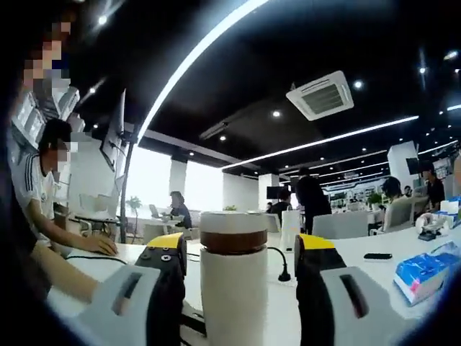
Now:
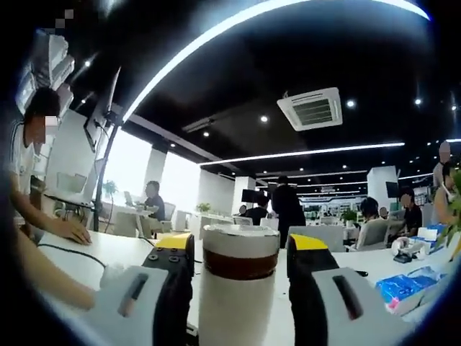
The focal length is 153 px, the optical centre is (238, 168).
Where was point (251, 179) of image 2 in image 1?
[274, 176]
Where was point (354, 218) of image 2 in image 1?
[378, 200]
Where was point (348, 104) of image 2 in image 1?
[356, 85]
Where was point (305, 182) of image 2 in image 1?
[327, 170]
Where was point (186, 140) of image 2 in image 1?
[204, 147]
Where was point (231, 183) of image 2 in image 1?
[255, 182]
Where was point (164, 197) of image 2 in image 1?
[188, 205]
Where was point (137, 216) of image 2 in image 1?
[165, 227]
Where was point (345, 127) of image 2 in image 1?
[357, 110]
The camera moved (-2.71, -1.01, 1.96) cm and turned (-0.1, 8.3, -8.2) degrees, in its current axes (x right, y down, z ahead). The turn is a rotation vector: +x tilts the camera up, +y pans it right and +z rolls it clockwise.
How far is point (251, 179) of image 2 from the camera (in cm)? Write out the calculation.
Match in image 1: (274, 176)
Lens distortion: small
Corrected for the turn = (274, 176) rotated by (0.1, -8.3, 8.2) degrees = (250, 179)
Parallax in x = 250 − 251 = -1 px, too small to triangulate
Estimated depth ≈ 663.2 cm
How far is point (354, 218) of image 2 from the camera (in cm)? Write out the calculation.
Match in image 1: (378, 200)
Lens distortion: too large to triangulate
Estimated depth ≈ 219.5 cm
